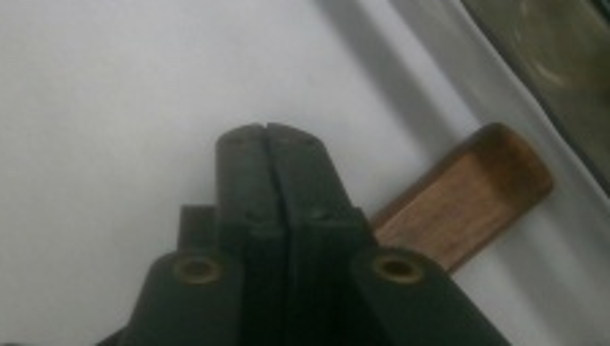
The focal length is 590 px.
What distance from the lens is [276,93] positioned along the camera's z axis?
117 millimetres

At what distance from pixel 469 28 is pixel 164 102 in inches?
2.47

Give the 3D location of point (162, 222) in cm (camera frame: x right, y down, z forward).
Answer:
(-2.7, 0.9, 10.9)

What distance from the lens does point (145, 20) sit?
0.377 feet

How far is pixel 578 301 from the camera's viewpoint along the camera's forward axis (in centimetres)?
11.8

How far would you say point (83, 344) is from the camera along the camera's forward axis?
10.4 centimetres

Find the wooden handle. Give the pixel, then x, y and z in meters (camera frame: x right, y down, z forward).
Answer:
[467, 194], at (0.028, 0.004, 0.109)

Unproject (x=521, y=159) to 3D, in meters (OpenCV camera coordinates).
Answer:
(0.038, -0.003, 0.114)

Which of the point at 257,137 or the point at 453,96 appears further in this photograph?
the point at 453,96

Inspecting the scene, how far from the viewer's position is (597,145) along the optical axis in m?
0.113

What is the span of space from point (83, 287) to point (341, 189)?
0.054 meters

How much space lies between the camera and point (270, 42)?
0.387 ft

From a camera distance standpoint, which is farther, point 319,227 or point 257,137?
point 257,137

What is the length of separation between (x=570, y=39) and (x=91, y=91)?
0.085 metres

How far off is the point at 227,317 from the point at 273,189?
0.026 metres

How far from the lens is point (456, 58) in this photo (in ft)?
0.401

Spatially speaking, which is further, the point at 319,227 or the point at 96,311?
the point at 96,311

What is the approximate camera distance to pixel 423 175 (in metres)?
0.116
